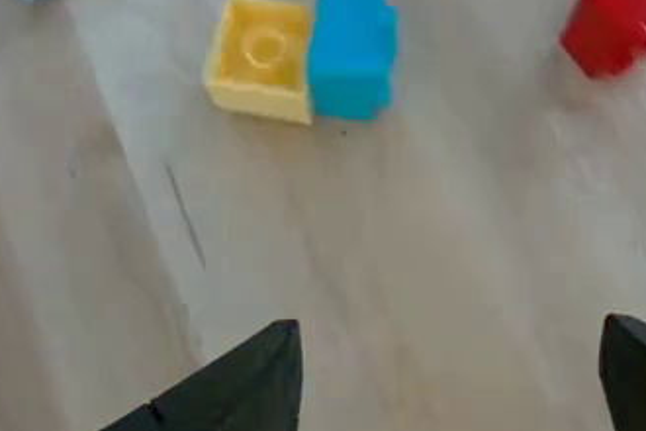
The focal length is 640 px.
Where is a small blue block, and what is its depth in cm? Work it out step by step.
Pixel: (355, 16)
Endpoints: (311, 44), (393, 53)
Span in the image = √((393 − 311)² + (53 − 44)²) = 82 px
Real span ≈ 2.5 cm
Depth = focal length × real span / span in the image = 640 × 2.5 / 82 = 19.5 cm
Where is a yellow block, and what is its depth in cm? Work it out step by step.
Pixel: (255, 69)
Endpoints: (254, 115), (273, 1)
Span in the image = √((273 − 254)² + (115 − 1)²) = 116 px
Real span ≈ 3.6 cm
Depth = focal length × real span / span in the image = 640 × 3.6 / 116 = 19.9 cm
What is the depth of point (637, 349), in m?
0.092
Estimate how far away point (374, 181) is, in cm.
21.1
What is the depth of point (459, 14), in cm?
22.6
